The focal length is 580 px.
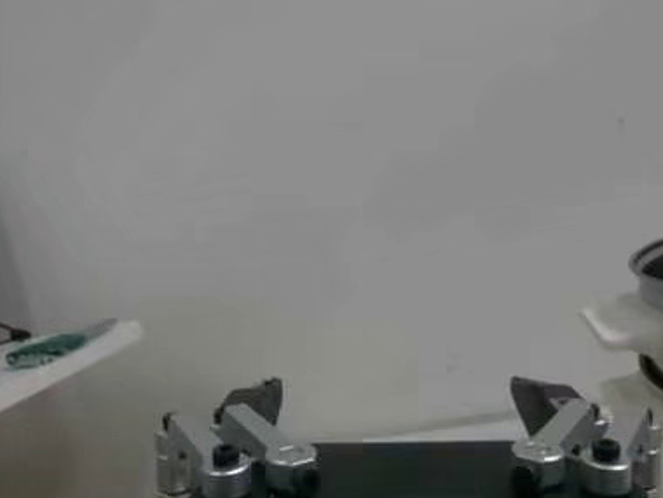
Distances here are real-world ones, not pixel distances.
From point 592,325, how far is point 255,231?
45.8 cm

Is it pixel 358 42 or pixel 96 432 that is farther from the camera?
pixel 96 432

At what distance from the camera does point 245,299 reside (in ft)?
2.431

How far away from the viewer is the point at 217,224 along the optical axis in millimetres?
737

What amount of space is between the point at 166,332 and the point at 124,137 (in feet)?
0.846

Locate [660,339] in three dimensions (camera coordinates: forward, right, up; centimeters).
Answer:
(32.0, 19.1, -5.3)

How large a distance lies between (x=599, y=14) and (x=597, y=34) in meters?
0.020

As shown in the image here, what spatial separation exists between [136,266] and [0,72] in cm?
31.0

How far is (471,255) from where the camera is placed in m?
0.675

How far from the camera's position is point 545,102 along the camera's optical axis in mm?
635

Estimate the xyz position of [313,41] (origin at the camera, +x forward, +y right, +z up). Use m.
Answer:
(0.684, -0.021, 0.246)

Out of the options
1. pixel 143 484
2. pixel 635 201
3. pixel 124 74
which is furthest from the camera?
pixel 143 484

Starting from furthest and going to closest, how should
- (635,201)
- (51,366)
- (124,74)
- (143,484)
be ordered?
(143,484) > (124,74) > (635,201) > (51,366)

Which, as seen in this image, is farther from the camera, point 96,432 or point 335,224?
point 96,432

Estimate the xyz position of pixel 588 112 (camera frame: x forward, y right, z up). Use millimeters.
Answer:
(626, 290, 153)

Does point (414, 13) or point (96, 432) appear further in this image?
point (96, 432)

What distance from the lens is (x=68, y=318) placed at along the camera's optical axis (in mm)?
798

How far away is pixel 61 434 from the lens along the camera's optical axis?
0.823 meters

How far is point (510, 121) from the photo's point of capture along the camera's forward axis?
0.646 meters

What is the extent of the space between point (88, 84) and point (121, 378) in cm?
38.7

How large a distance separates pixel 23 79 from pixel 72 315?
12.41 inches

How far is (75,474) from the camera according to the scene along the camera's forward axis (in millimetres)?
825

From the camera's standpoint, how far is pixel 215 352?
0.759m
